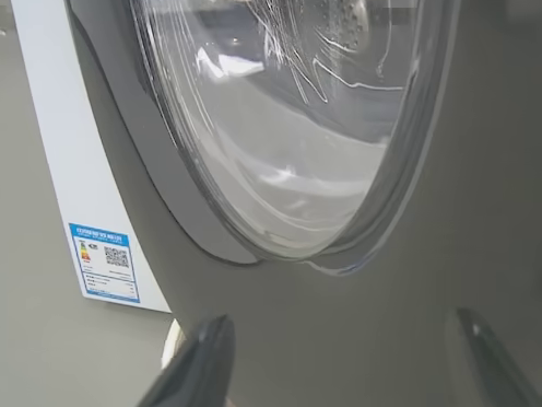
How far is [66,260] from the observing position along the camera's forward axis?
2.378 feet

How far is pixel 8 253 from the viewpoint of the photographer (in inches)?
28.96

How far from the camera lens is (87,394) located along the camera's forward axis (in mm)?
571

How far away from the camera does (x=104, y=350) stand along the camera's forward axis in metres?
0.616

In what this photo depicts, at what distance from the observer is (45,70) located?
0.486 m

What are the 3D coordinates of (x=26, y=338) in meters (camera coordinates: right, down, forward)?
(-0.264, 0.150, 0.626)

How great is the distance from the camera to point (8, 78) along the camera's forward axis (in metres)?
1.139

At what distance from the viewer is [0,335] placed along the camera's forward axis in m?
0.628

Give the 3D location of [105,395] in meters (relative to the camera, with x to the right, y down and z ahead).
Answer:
(-0.166, 0.197, 0.570)

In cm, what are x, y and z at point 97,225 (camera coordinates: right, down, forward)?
(-17.3, 2.5, 58.0)

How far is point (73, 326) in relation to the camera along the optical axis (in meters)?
0.641

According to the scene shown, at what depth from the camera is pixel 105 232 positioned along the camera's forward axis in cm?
58.1
